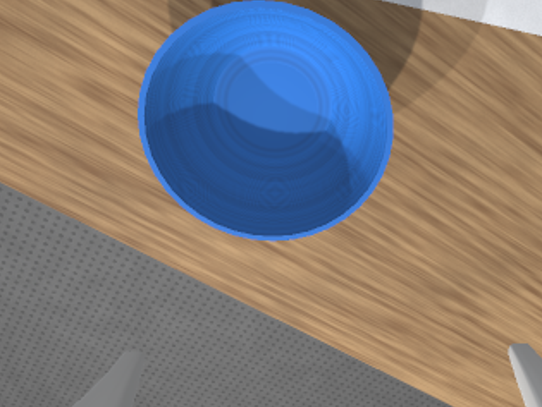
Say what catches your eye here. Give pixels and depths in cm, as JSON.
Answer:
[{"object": "bowl", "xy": [265, 121], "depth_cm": 29.4}]

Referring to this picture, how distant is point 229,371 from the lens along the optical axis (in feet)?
4.86

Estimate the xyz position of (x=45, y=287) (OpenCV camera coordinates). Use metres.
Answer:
(-0.561, 0.214, 1.375)

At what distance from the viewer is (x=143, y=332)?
4.685 feet

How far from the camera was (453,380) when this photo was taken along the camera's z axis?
1.279 feet

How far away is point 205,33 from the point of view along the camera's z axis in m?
0.25

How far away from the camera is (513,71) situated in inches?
10.71

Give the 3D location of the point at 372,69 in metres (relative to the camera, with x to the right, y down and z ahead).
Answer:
(0.045, -0.060, 0.234)

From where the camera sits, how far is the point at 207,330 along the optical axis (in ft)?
4.62

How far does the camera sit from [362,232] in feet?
1.08

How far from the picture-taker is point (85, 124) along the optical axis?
0.31 metres
